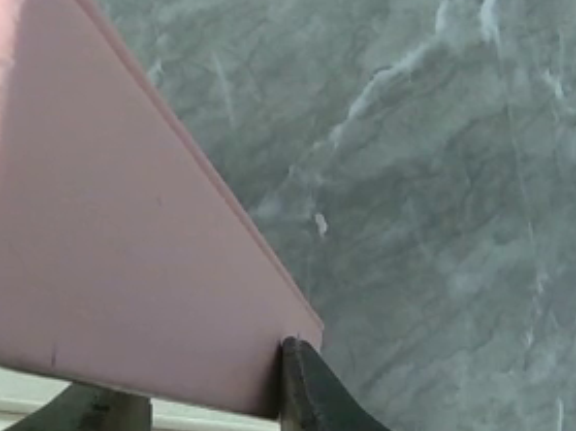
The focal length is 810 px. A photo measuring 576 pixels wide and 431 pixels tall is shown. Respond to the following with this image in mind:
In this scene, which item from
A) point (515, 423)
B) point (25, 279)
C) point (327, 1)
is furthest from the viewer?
point (327, 1)

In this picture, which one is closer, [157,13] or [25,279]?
[25,279]

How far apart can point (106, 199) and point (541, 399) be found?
0.230 m

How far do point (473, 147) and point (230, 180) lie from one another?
0.086m

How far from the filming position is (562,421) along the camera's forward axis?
0.271 m

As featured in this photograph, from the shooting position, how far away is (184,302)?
100 mm

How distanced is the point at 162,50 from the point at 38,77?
0.247 m

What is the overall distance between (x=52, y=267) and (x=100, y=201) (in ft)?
0.035

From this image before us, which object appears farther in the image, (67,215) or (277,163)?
(277,163)

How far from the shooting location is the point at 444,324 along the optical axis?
27.9cm

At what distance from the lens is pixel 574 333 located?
0.273 m

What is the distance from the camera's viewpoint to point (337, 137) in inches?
11.42

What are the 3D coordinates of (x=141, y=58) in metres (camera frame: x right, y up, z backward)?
(-0.055, 0.058, -0.304)

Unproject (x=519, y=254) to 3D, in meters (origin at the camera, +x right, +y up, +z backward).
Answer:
(0.077, -0.014, -0.277)

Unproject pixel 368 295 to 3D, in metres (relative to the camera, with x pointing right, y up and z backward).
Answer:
(0.028, -0.028, -0.284)

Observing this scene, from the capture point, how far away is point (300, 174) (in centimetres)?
29.1

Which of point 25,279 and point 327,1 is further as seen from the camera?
point 327,1

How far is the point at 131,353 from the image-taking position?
8.3 centimetres

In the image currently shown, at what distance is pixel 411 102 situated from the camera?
0.287 metres

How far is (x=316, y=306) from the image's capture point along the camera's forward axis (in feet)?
0.938

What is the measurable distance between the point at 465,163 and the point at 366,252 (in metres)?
0.045

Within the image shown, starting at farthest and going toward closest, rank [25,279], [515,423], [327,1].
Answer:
[327,1], [515,423], [25,279]

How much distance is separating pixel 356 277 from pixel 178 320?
192mm
